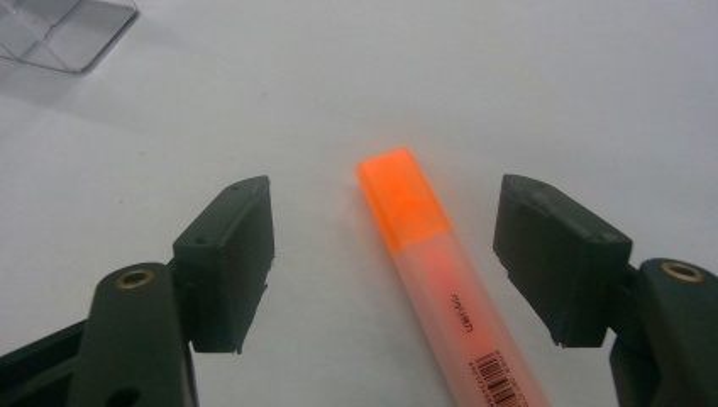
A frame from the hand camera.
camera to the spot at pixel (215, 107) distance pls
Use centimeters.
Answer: Close to 18.5 centimeters.
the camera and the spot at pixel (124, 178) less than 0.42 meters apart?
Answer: Yep.
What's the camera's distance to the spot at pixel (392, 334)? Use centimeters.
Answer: Depth: 13.0 centimeters.
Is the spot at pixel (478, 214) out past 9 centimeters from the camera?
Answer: Yep.
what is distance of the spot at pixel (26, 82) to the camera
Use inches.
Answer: About 7.9 inches.
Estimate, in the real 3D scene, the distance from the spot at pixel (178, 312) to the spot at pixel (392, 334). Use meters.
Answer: Close to 0.086 meters.
